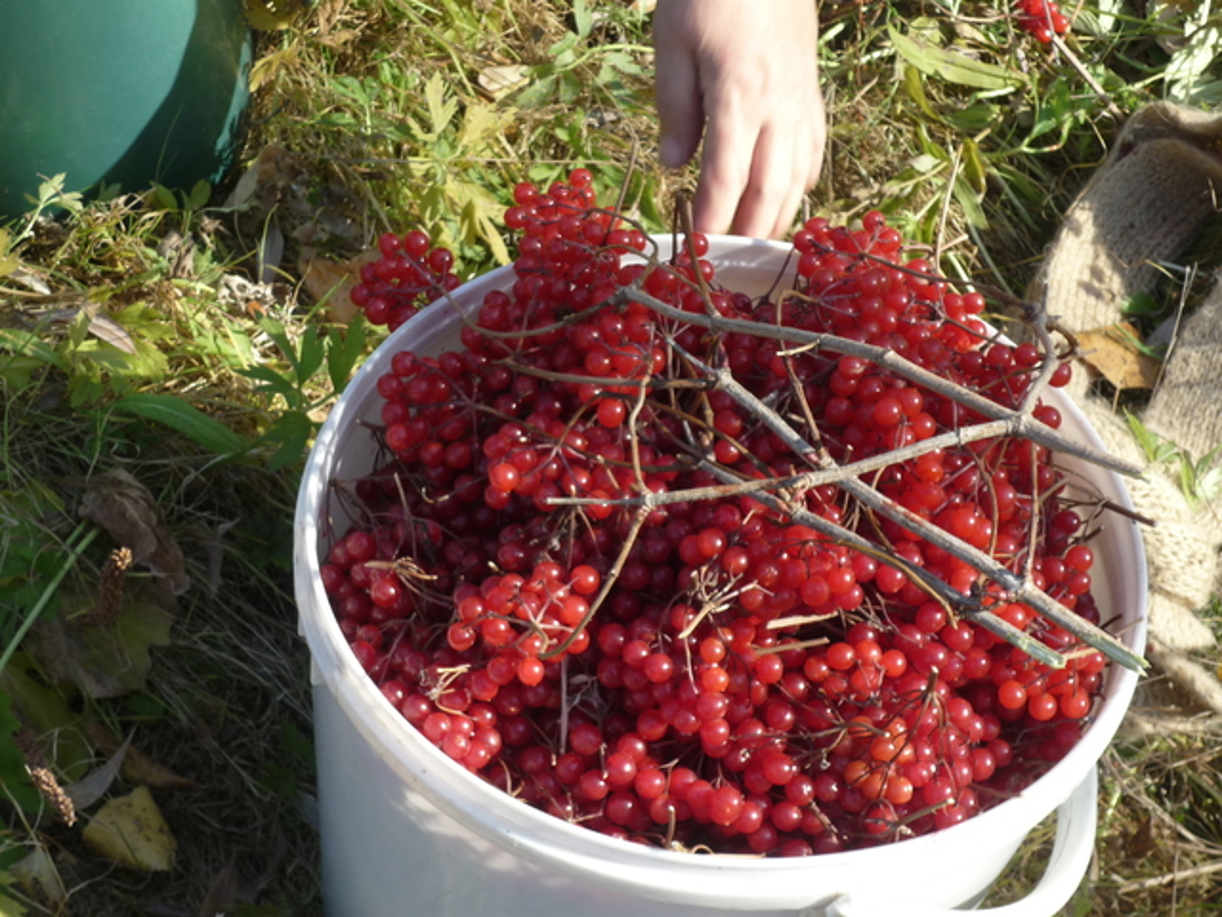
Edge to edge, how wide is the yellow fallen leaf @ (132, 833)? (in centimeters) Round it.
3
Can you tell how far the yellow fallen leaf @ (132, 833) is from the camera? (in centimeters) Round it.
64
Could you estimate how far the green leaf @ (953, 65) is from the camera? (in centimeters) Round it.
89
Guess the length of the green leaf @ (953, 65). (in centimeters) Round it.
7
